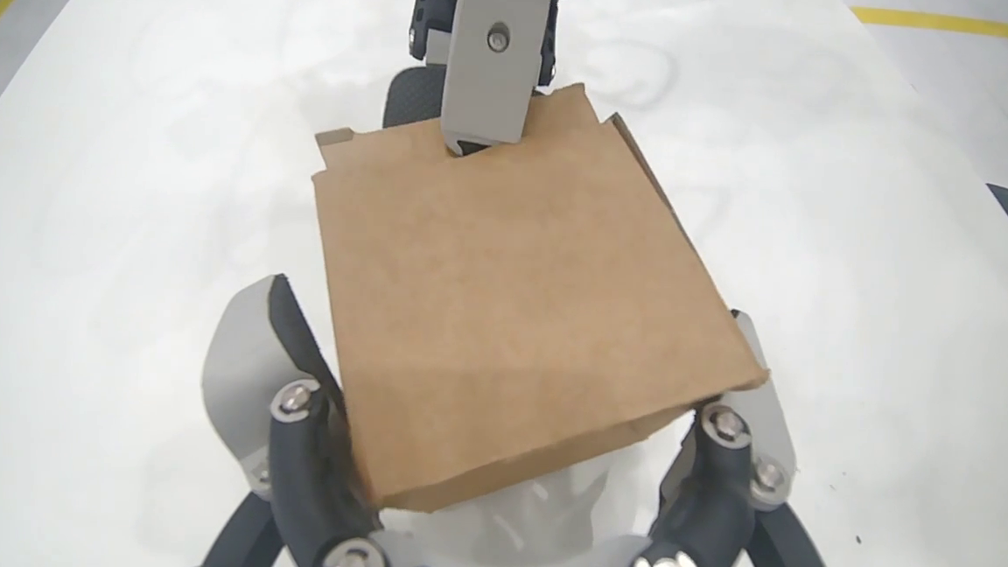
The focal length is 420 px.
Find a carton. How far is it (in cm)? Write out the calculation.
Position in the image: (508, 298)
Endpoints: (335, 336), (681, 228)
Apparent size = √((681 − 335)² + (336 − 228)²) = 362 px
Actual size ≈ 7.9 cm
Depth = focal length × actual size ÷ apparent size = 420 × 7.9 ÷ 362 = 9.2 cm
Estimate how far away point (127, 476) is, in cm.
13.8
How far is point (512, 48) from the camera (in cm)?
10.0
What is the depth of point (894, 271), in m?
0.197
